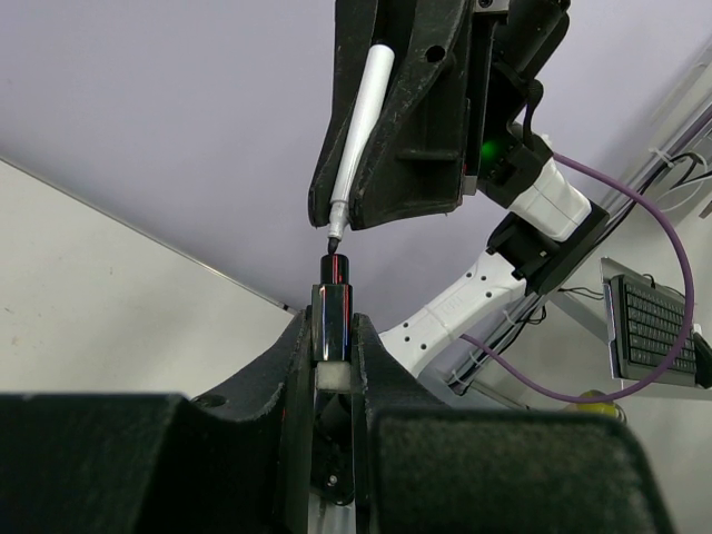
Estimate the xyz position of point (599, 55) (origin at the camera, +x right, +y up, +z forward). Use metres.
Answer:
(0.368, 0.324, 0.649)

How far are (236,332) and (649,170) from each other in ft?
2.236

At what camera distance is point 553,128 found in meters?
0.699

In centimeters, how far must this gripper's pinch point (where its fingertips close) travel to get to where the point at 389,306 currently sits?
69.8

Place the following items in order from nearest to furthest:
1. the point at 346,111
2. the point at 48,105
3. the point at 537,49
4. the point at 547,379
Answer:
1. the point at 346,111
2. the point at 537,49
3. the point at 48,105
4. the point at 547,379

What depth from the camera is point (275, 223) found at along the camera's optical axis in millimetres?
787

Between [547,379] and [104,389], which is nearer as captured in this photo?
[104,389]

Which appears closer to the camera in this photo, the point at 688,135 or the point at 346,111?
the point at 346,111

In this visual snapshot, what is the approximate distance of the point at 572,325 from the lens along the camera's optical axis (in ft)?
2.852

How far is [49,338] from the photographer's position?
492 mm

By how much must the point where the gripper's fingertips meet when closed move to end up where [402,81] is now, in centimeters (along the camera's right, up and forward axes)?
(2.4, 8.8, 1.2)

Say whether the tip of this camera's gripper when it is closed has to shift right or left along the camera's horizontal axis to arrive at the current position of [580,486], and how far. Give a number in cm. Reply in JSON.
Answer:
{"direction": "right", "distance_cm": 2.2}

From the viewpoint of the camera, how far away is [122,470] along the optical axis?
0.032m

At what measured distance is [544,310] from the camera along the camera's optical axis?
79.7 cm

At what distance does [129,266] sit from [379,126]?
2.029ft

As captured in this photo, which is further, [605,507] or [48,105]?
[48,105]

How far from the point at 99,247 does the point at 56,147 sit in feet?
0.787

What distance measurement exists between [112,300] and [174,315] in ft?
0.268

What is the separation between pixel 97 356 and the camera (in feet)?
1.659

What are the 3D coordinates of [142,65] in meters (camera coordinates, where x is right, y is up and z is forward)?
(-0.335, 0.324, 0.682)

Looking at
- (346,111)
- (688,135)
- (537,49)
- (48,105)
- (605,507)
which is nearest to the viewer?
(605,507)

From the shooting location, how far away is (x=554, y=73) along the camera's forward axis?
664 millimetres

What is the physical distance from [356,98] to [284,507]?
0.140 m

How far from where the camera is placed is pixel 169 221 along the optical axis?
2.611 ft

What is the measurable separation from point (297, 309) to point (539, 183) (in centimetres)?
57.2

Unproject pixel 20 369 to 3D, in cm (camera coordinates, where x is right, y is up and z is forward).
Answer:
(-34.5, -10.3, 44.5)

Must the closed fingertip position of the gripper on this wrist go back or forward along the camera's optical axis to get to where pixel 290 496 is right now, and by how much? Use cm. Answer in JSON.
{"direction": "back", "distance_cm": 6.7}
